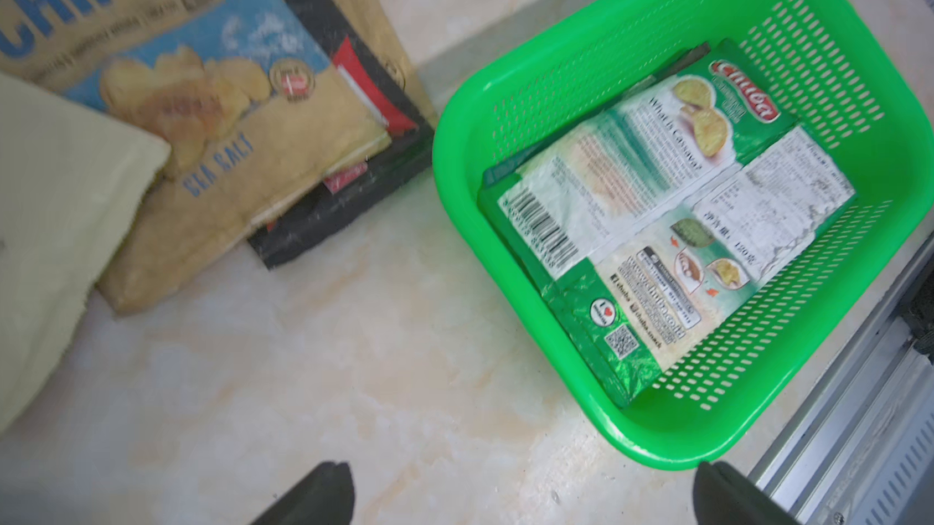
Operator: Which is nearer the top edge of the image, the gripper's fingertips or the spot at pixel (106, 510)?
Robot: The gripper's fingertips are closer to the top edge than the spot at pixel (106, 510).
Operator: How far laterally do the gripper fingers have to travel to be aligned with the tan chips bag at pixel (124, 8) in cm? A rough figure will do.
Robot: 25 cm left, roughly.
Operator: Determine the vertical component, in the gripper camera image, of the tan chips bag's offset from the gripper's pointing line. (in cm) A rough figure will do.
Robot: Move 12 cm up.
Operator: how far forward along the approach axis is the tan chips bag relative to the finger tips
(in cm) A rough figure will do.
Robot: 22 cm from the fingertips.
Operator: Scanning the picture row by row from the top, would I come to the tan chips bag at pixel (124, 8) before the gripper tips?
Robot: Yes.
